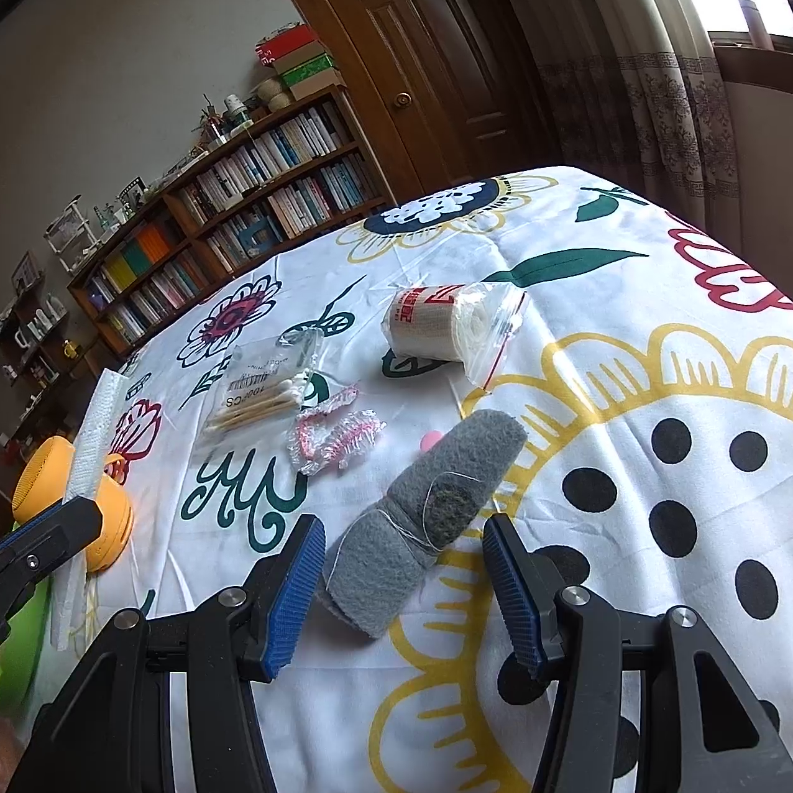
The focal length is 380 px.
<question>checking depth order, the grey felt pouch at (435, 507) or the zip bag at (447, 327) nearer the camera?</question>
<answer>The grey felt pouch is closer to the camera.</answer>
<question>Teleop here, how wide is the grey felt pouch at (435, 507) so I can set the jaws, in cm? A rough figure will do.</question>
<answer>3 cm, roughly.</answer>
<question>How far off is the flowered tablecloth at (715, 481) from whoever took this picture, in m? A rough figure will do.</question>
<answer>I'd say 0.10 m.</answer>
